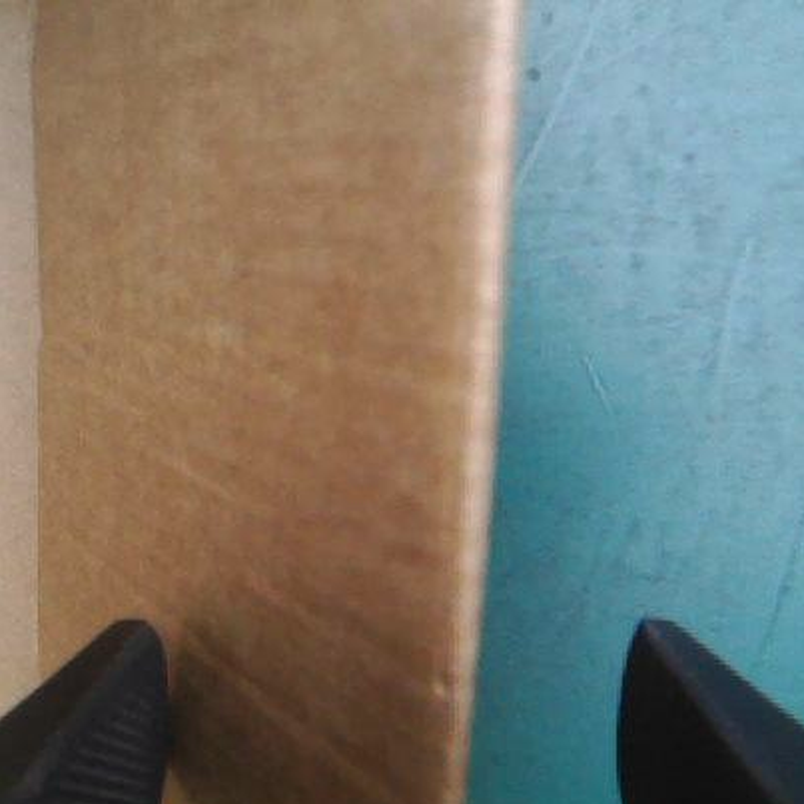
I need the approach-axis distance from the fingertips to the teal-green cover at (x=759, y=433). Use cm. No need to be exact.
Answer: 7 cm.
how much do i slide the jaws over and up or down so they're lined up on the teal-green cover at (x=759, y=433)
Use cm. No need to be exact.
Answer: Translate 7 cm to the right and 1 cm up.
